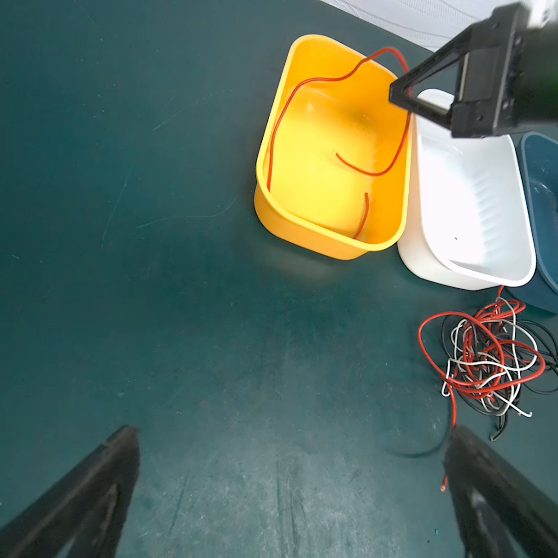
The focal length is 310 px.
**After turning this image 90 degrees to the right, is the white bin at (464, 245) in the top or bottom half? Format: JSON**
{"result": "bottom"}

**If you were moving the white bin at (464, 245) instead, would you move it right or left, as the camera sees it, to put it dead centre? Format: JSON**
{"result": "left"}

